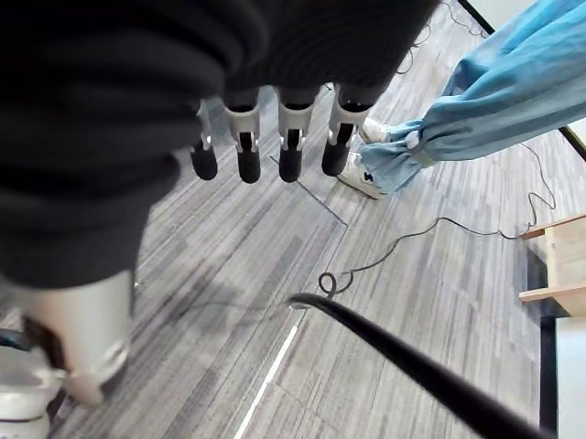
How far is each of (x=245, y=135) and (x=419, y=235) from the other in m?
0.857

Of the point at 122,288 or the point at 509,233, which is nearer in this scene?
the point at 122,288

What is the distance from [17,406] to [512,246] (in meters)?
1.381

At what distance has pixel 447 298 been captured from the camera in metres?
0.844

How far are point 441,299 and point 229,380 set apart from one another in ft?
2.105

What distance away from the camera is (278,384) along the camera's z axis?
536mm

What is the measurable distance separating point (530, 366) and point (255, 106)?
1.167 metres

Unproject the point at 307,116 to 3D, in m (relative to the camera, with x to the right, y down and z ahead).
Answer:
(0.011, -0.061, 0.149)

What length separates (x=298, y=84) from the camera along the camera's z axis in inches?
3.30

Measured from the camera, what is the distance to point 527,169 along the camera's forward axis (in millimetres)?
1446

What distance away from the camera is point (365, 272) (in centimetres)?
74.7

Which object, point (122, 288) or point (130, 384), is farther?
point (130, 384)

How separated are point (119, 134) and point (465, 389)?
0.104m

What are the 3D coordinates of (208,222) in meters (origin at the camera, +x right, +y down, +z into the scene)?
(-0.164, -0.027, 0.603)

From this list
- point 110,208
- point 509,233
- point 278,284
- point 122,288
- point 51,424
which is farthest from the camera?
point 509,233

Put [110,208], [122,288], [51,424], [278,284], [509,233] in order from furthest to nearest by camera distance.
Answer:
[509,233] → [278,284] → [51,424] → [122,288] → [110,208]

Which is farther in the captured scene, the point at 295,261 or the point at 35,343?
the point at 295,261

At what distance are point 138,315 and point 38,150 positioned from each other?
0.494 m

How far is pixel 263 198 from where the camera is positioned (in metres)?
0.694

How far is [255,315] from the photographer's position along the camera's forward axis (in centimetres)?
56.7

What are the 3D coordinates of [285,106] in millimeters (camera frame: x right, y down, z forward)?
(-1, -63, 140)

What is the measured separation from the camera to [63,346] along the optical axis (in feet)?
0.291

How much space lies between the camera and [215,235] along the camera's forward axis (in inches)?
23.55
